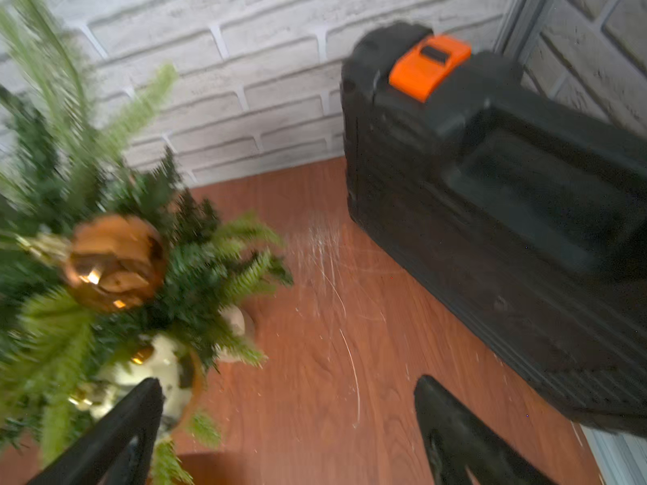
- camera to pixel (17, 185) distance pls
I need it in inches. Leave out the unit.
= 5.7
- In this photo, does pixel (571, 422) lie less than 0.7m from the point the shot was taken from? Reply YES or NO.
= YES.
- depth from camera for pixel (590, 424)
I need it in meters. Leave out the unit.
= 0.316
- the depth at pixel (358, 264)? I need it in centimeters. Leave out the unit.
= 45.5
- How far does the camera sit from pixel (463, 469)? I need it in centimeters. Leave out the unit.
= 8.4
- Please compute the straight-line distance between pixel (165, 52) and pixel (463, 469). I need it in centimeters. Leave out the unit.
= 49.4
